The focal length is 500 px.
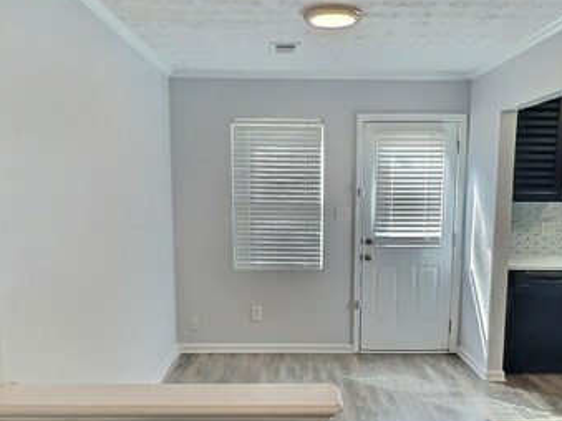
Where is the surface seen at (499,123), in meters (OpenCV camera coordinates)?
(1.65, -0.64, 3.87)

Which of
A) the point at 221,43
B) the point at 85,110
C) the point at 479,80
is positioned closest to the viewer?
the point at 85,110

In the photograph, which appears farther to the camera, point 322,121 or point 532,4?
point 322,121

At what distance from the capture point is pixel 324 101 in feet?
14.9

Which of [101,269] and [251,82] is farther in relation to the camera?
[251,82]

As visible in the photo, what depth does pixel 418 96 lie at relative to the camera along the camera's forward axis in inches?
178

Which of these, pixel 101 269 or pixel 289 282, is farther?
pixel 289 282

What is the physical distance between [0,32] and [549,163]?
3.94 meters

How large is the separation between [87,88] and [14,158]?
2.85 ft

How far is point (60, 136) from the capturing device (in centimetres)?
222

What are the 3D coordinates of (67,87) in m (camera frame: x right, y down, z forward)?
(-0.94, -0.53, 2.32)

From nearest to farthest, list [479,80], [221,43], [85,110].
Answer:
[85,110] < [221,43] < [479,80]

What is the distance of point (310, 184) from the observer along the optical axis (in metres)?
4.51

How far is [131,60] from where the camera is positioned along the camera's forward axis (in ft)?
11.3

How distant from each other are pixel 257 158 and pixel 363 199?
3.32ft

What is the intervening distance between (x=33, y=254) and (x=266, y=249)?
2749 mm

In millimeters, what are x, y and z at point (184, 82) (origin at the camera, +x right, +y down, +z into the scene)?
(-824, -1083, 4532)

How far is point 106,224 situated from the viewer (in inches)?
109

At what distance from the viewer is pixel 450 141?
14.8ft

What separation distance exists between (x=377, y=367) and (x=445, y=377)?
0.57 metres

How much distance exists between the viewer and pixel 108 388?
1.35 metres

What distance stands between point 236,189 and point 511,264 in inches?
93.7

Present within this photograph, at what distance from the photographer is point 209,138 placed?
14.9 feet
